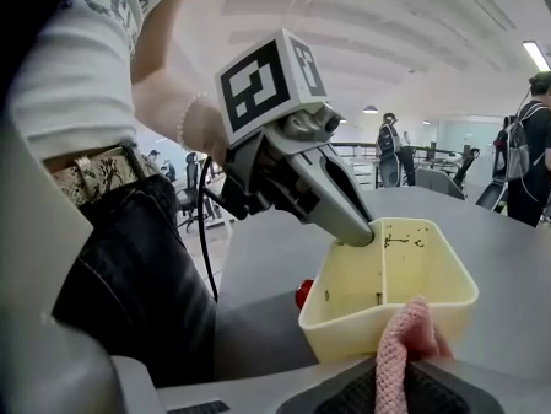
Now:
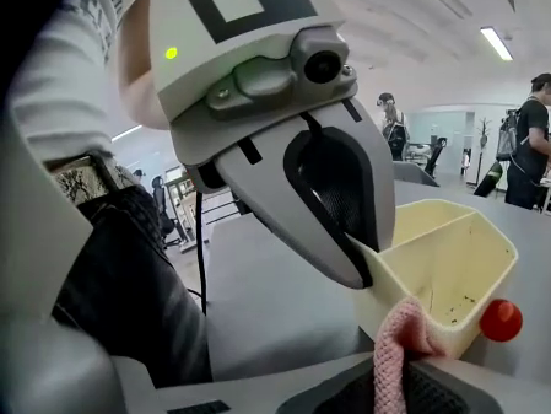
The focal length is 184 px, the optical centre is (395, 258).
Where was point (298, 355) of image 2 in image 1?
[293, 355]
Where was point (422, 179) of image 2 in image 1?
[449, 189]
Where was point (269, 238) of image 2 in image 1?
[288, 233]
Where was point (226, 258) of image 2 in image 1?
[244, 246]
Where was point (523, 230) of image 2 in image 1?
[542, 258]
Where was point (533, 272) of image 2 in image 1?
[544, 306]
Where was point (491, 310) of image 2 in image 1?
moved
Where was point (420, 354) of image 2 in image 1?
on the gripper
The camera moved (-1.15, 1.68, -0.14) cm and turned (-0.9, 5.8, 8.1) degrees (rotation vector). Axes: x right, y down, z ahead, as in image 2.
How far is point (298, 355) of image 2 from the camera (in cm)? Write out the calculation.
In image 1: (293, 355)
Lens distortion: too large to triangulate
Depth ≈ 14.9 cm
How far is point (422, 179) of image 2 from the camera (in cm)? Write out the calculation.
In image 1: (449, 189)
Lens distortion: small
Without the rotation = (449, 189) rotated by (0.9, -5.8, -8.1) degrees = (419, 182)
Shift in x = 419 - 422 = -3 px, too small to triangulate
Depth ≈ 125.1 cm
